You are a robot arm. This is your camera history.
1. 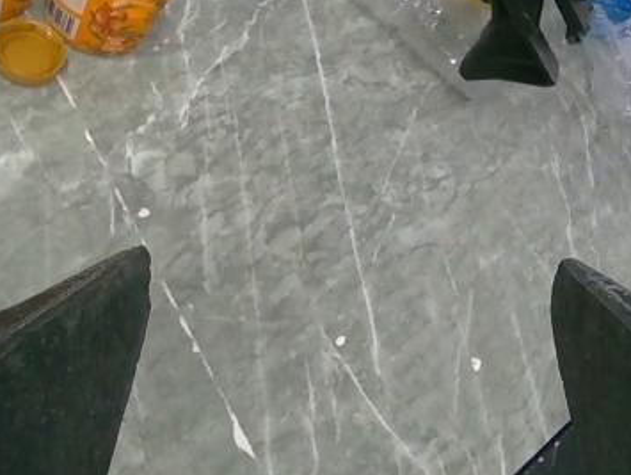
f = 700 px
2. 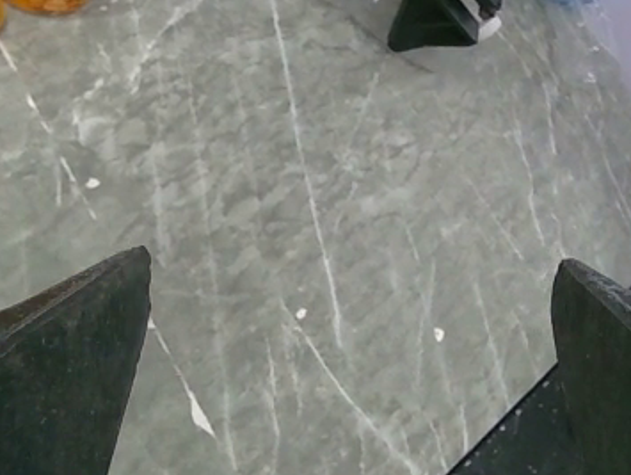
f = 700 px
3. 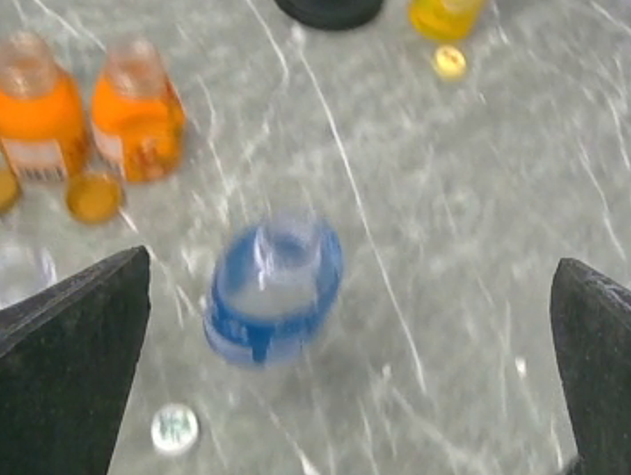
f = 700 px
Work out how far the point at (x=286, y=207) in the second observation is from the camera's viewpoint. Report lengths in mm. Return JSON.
{"estimate_mm": 455}
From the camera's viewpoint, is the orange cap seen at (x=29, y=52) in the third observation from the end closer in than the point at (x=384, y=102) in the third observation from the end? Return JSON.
{"estimate": true}
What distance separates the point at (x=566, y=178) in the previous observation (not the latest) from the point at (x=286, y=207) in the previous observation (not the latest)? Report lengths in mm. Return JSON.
{"estimate_mm": 300}
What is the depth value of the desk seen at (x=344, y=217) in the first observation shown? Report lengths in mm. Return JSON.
{"estimate_mm": 482}
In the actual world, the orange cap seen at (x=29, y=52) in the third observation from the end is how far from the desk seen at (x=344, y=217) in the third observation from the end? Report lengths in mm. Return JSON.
{"estimate_mm": 221}
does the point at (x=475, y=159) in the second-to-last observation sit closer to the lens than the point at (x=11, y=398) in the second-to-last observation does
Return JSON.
{"estimate": false}
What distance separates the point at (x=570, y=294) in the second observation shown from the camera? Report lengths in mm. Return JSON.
{"estimate_mm": 132}
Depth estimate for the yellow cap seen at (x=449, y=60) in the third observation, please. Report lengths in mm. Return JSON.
{"estimate_mm": 659}
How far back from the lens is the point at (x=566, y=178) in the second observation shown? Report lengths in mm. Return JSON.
{"estimate_mm": 620}
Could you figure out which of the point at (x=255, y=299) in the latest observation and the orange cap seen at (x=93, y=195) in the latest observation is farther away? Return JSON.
{"estimate": "orange cap seen at (x=93, y=195) in the latest observation"}
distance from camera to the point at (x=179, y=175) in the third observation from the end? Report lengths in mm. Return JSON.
{"estimate_mm": 438}
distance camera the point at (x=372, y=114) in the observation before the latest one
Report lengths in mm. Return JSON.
{"estimate_mm": 524}
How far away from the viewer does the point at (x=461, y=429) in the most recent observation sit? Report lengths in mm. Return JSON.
{"estimate_mm": 504}
